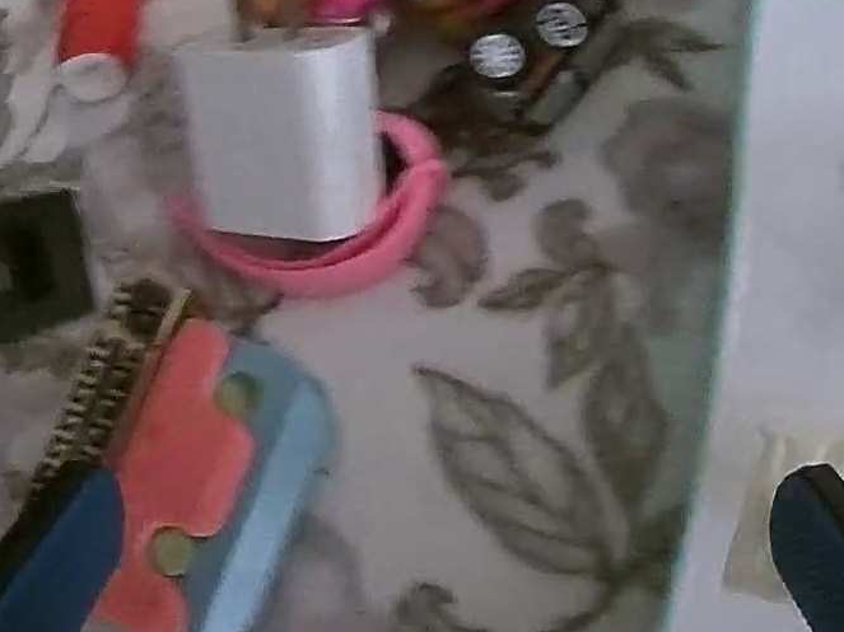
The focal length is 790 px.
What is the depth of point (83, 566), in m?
0.093
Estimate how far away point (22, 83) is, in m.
0.228
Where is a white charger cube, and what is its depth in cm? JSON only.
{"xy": [281, 107], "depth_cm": 15.5}
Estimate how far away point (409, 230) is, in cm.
17.6
